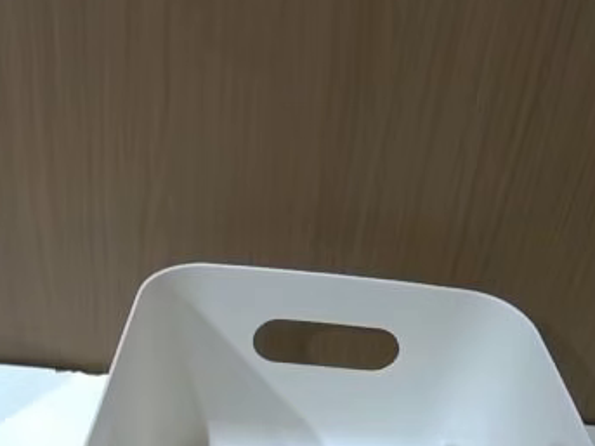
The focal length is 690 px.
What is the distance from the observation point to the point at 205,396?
38.5 cm

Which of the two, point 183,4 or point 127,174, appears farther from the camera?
point 127,174

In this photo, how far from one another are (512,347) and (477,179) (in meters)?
0.088

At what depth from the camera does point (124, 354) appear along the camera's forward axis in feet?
0.879

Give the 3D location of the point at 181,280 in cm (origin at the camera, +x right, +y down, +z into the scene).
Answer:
(-5.9, 2.9, 34.6)

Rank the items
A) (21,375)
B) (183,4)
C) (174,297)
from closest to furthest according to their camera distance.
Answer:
1. (183,4)
2. (174,297)
3. (21,375)

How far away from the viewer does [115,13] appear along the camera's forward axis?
32.3 cm

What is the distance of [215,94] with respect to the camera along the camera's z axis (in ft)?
1.121

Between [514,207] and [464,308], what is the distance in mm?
61

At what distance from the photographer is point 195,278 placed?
35.0cm

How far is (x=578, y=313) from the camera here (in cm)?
40.4

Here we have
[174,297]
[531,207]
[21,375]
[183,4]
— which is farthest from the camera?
[21,375]

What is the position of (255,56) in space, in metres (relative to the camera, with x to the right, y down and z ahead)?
(-0.020, -0.079, 0.332)

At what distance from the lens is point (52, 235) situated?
0.385 metres

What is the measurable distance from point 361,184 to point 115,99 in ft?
0.436

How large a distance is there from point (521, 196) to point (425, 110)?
2.86 inches

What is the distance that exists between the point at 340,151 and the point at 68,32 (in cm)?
14.4

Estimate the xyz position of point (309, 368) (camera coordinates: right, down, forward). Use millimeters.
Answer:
(7, 82, 379)

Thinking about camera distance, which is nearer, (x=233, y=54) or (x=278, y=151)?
(x=233, y=54)

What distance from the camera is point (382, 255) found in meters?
0.387

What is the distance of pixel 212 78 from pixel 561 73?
166mm

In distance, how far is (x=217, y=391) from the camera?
384mm

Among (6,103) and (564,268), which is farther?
(564,268)
